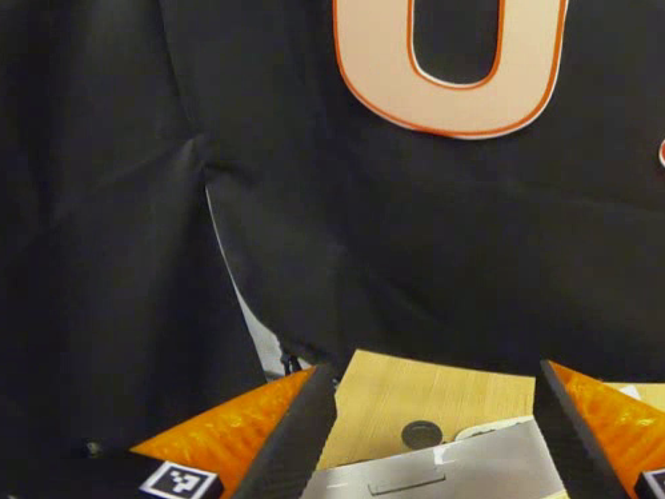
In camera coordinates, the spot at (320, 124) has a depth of 0.578 m.
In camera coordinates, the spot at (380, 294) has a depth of 0.754 m.
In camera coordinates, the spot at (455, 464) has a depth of 0.135 m.
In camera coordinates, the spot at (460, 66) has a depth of 0.419 m.
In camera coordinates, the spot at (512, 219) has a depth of 0.519 m.
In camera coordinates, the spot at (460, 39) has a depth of 0.398 m.
